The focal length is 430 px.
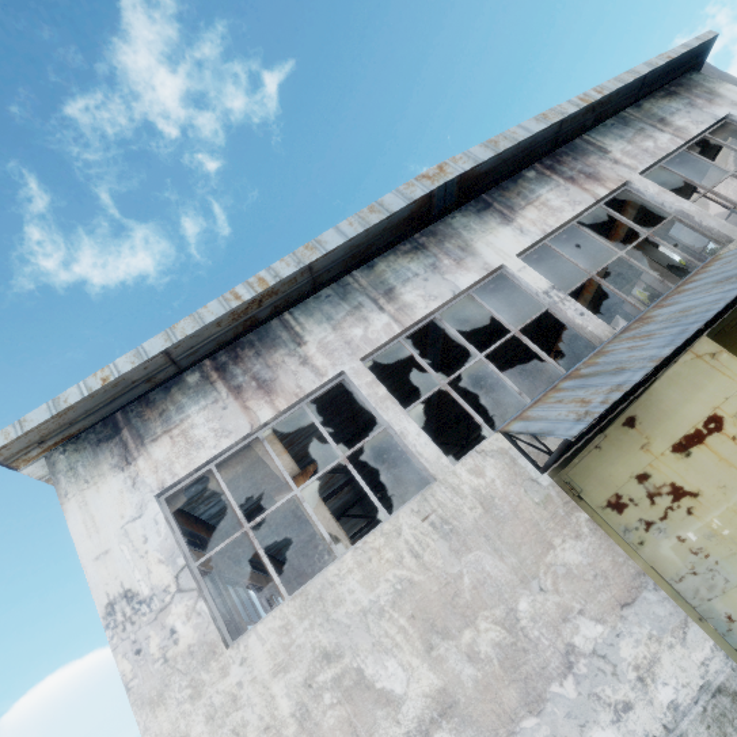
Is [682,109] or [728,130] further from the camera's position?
[728,130]

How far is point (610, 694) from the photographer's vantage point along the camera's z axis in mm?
5259

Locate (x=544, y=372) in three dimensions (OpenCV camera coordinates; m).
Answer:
(8.62, 0.20, 20.85)

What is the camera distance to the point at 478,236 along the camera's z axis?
9516 millimetres

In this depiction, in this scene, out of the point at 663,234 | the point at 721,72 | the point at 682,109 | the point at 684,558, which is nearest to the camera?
the point at 684,558

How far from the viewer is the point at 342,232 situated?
8.91 m

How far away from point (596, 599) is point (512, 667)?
1464 millimetres

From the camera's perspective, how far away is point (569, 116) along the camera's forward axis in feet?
34.1

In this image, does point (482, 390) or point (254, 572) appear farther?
point (482, 390)

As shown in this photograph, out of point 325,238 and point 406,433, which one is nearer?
point 406,433

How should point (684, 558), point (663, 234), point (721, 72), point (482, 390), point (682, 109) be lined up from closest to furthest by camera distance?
point (684, 558) → point (682, 109) → point (663, 234) → point (482, 390) → point (721, 72)

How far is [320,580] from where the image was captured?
6261 mm

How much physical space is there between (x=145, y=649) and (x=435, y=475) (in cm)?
470

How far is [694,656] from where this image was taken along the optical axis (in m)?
5.36

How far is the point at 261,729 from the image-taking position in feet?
17.9

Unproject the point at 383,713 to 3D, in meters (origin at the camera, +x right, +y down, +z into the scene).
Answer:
(0.19, 4.31, 5.40)

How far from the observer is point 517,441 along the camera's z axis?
7033 mm

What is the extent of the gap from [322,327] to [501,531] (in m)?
4.87

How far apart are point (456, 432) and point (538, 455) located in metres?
18.0

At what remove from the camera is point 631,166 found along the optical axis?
10.3 metres

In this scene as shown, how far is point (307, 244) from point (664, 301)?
688cm

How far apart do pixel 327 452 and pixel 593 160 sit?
11.7m

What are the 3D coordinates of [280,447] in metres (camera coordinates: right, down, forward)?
(-1.81, 1.63, 9.03)
